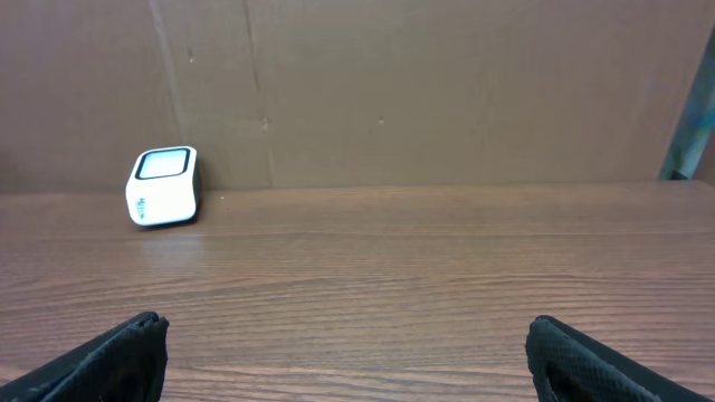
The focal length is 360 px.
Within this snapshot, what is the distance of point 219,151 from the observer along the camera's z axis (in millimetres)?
629

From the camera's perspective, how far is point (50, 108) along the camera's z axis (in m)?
0.611

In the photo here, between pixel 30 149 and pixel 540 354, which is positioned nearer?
pixel 540 354

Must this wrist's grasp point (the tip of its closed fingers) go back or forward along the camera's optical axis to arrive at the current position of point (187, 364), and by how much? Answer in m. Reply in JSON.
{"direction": "forward", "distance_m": 0.215}

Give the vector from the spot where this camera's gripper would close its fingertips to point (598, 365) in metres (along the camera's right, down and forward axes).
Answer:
(0.048, -0.003, -0.025)

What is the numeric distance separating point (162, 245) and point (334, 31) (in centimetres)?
39.1

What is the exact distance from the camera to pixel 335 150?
2.029 feet

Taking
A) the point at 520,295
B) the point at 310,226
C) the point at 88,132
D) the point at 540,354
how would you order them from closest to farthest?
the point at 540,354, the point at 520,295, the point at 310,226, the point at 88,132

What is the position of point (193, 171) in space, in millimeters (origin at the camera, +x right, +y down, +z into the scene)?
(-239, -42, 538)

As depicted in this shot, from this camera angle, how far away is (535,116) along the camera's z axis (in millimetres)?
582

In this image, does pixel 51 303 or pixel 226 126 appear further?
pixel 226 126

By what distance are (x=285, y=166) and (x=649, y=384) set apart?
0.606m

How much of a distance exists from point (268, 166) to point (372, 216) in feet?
0.713

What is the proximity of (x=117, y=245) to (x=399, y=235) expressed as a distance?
15.18 inches

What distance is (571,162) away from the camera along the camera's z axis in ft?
2.014

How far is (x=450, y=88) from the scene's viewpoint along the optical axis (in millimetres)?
568

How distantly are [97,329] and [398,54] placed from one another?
0.511 m

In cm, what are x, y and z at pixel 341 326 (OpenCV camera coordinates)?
(-1.2, 12.0, 34.2)

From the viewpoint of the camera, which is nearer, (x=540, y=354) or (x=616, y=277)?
(x=540, y=354)

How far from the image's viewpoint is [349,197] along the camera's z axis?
1.980ft

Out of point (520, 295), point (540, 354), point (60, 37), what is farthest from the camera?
point (60, 37)

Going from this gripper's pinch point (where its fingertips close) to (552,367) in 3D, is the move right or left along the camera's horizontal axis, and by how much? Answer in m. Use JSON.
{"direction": "right", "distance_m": 0.047}

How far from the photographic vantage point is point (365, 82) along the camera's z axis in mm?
568

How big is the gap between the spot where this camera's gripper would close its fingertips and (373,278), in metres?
0.318

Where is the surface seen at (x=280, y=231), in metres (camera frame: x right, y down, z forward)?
(-0.103, 0.045, 0.511)

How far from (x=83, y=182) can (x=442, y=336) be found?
696 mm

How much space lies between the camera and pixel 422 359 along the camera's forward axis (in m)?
0.306
